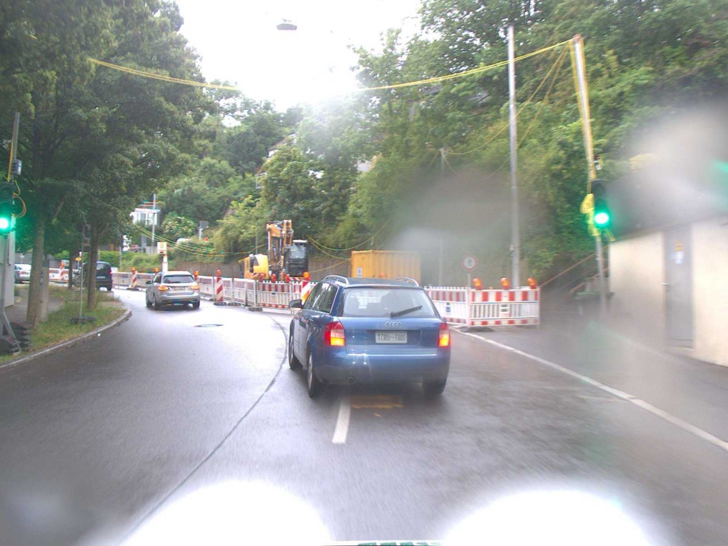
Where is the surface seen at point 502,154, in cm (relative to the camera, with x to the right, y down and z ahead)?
(459, -374, 2428)

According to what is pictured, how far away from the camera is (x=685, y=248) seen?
42.2ft

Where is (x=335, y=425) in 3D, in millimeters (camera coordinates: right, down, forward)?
(-288, 1476, 7493)

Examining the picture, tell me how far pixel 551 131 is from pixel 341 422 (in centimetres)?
2039

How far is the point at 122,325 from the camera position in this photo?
22.2 metres

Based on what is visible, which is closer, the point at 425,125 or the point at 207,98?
the point at 207,98

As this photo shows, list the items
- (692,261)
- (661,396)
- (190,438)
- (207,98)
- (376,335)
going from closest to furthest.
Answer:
(190,438) < (376,335) < (661,396) < (692,261) < (207,98)

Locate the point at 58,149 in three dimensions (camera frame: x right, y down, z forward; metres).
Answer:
(-7.15, -2.76, 17.34)

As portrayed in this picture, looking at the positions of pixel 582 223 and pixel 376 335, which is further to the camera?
pixel 582 223

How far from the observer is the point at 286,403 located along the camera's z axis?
337 inches

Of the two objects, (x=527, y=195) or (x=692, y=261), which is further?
(x=527, y=195)

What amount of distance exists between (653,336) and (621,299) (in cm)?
159

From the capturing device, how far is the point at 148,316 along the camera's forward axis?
25.4 meters

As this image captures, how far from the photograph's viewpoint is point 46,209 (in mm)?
17498

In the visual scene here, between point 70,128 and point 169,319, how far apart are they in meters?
8.28

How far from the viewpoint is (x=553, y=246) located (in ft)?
70.5

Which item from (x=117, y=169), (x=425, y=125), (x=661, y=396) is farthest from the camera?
(x=425, y=125)

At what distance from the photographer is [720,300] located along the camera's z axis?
38.2 feet

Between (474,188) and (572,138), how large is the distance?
562 cm

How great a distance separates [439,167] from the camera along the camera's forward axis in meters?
30.5

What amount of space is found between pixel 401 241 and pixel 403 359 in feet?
87.9

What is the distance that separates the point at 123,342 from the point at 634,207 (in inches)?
451

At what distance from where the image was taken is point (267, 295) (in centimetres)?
2742
